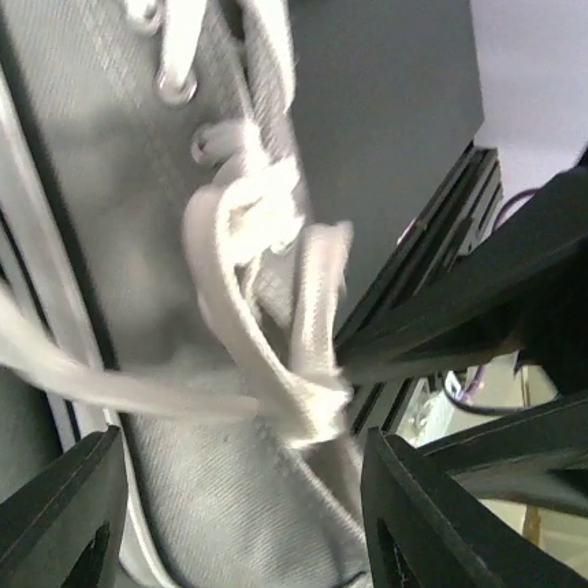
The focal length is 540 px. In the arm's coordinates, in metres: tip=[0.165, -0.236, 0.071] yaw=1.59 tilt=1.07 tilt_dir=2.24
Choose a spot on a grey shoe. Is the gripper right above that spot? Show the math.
Grey shoe: at (125, 152)
Where the gripper would land: (28, 424)
Gap right in the picture ≈ -0.002 m
Gap up in the picture ≈ 0.063 m
Picture right, in the arm's axes = (cos(yaw), sin(yaw)) = (cos(1.59), sin(1.59)) = (-0.019, 1.000)
Picture up, in the arm's axes = (-sin(yaw), cos(yaw)) = (-1.000, -0.019)
Move = gap right × picture right + gap up × picture up = -0.002 × (-0.019, 1.000) + 0.063 × (-1.000, -0.019) = (-0.063, -0.003) m
Goal = tip + move = (0.165, -0.236) + (-0.063, -0.003) = (0.102, -0.239) m
Length of the move = √((-0.063)² + (-0.003)²) = 0.063 m
Lined up (within 0.02 m)? 0.063 ≥ 0.02, so no
